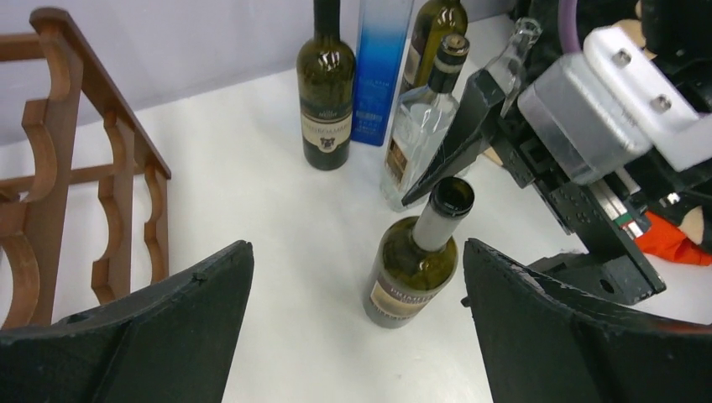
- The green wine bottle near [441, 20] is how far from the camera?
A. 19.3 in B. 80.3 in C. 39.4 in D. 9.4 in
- A
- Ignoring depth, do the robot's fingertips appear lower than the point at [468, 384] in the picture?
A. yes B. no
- B
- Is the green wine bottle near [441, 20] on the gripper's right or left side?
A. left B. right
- B
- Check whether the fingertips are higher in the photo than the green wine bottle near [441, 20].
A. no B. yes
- A
